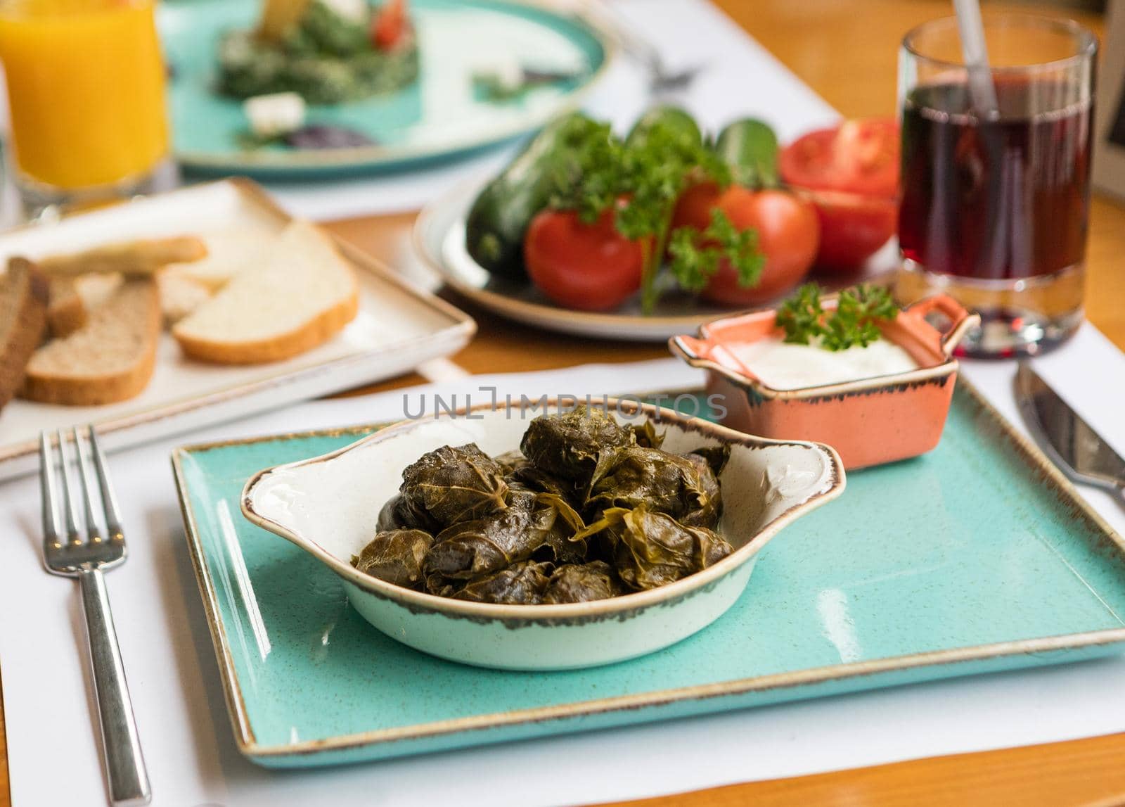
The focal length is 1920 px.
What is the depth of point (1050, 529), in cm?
65.2
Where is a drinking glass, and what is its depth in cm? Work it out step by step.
Pixel: (998, 179)
Edges: (998, 13), (1001, 354)
Size in pixels = √((1001 − 998)² + (354 − 13)²) = 341 px
Real size ≈ 13.7 cm
Distance from the camera = focal length × real size / size in pixels = 1920 × 13.7 / 341 = 77.1 cm
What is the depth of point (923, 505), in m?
0.673
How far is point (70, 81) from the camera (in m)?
0.934
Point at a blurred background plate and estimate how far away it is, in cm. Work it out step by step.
Pixel: (569, 321)
Edges: (418, 253), (890, 281)
Size in pixels = √((890 − 418)² + (281 − 253)²) = 473 px
Real size ≈ 20.7 cm
Distance from the camera = focal length × real size / size in pixels = 1920 × 20.7 / 473 = 84.0 cm
